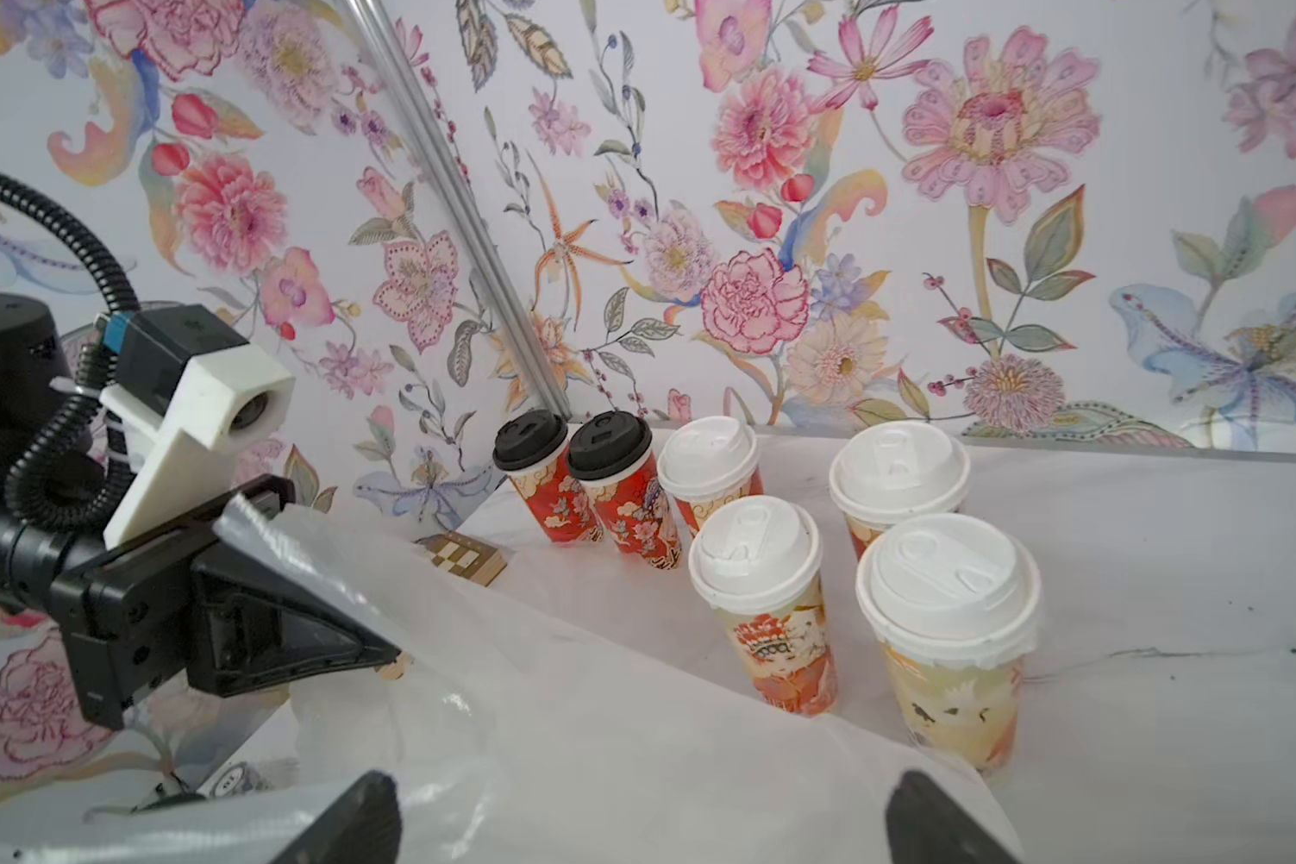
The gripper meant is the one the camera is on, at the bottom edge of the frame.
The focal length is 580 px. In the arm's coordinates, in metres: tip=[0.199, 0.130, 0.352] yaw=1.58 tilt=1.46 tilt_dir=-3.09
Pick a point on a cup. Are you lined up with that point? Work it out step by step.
Cup: at (948, 588)
Spot straight below the gripper: below the picture
Offset right in the picture ≈ 0.108 m
Offset up in the picture ≈ 0.169 m
Picture right, in the arm's axes = (cos(yaw), sin(yaw)) = (cos(1.58), sin(1.58)) = (-0.009, 1.000)
Picture up, in the arm's axes = (-sin(yaw), cos(yaw)) = (-1.000, -0.009)
Move = offset right · picture right + offset up · picture up = 0.108 · (-0.009, 1.000) + 0.169 · (-1.000, -0.009) = (-0.170, 0.106) m
Goal = tip + move = (0.199, 0.130) + (-0.170, 0.106) = (0.029, 0.236) m
Length of the move = √((-0.170)² + 0.106²) = 0.200 m
Lined up (within 0.02 m)? 0.200 ≥ 0.02, so no
